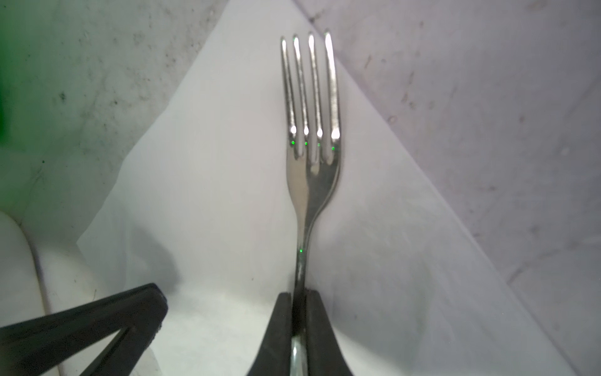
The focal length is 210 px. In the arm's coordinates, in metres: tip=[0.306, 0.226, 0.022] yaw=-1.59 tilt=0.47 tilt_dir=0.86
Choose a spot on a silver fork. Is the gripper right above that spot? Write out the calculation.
Silver fork: at (314, 150)
Where the gripper would land: (298, 295)
Offset right in the image ~ 0.007 m
Offset up in the image ~ 0.063 m
Image right, in the arm's axes = (cos(yaw), sin(yaw)) = (cos(-1.59), sin(-1.59)) = (-0.019, -1.000)
Image up, in the arm's axes = (-sin(yaw), cos(yaw)) = (1.000, -0.019)
Move = offset right * image right + offset up * image up = 0.007 * (-0.019, -1.000) + 0.063 * (1.000, -0.019) = (0.063, -0.008) m
Goal = tip + move = (0.306, 0.226) + (0.063, -0.008) = (0.369, 0.218) m
Distance to move = sqrt(0.063**2 + (-0.008)**2) = 0.064 m
Lined up (within 0.02 m)? 0.064 >= 0.02, so no
